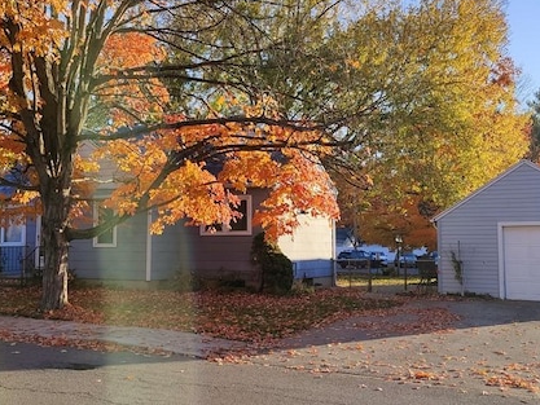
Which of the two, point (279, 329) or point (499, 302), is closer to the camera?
point (279, 329)

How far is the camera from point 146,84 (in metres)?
15.9

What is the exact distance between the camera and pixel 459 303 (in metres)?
18.0

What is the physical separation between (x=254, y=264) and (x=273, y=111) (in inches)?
267

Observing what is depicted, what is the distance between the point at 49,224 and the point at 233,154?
4.32 m

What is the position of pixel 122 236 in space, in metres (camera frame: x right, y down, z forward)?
(-4.88, 1.11, 21.62)

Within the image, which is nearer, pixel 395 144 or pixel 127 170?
pixel 127 170

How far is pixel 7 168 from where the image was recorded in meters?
17.7

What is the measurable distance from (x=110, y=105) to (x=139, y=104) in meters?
0.70

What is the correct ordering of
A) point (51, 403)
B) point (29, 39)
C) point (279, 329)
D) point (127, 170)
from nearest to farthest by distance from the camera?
point (51, 403) < point (29, 39) < point (279, 329) < point (127, 170)

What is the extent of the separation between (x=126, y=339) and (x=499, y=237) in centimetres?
1244

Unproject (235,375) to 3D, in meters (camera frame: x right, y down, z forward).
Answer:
(-0.44, 2.20, 8.38)

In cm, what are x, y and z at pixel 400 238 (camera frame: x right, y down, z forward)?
(586, 161, 2943)

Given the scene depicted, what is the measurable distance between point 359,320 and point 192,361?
5.57m

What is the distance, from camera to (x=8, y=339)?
437 inches

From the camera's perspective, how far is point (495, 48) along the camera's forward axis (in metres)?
27.7

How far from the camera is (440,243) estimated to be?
67.6ft

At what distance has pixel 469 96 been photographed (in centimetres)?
2619

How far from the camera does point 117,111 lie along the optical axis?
1700 cm

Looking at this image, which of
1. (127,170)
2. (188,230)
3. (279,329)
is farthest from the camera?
(188,230)

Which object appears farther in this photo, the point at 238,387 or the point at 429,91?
the point at 429,91

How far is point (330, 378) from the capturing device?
8399 millimetres

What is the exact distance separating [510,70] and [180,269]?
2088 cm
